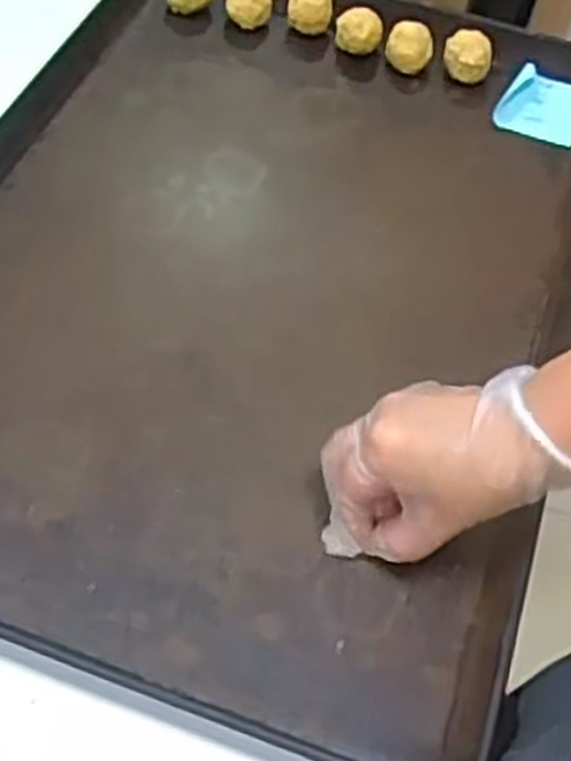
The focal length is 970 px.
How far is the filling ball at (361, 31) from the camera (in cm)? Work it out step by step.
Endpoints: (358, 6), (358, 57)
True size ≈ 4.0 cm
Size in pixels = 57 − 6 = 51 px
Depth = focal length × true size / size in pixels = 970 × 4.0 / 51 = 76.1 cm
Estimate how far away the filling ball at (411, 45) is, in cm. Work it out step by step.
Endpoints: (409, 19), (409, 76)
True size ≈ 4.5 cm
Size in pixels = 76 − 19 = 57 px
Depth = focal length × true size / size in pixels = 970 × 4.5 / 57 = 76.6 cm
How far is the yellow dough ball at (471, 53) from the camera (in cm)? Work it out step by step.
Endpoints: (468, 28), (468, 86)
True size ≈ 4.5 cm
Size in pixels = 86 − 28 = 58 px
Depth = focal length × true size / size in pixels = 970 × 4.5 / 58 = 75.3 cm
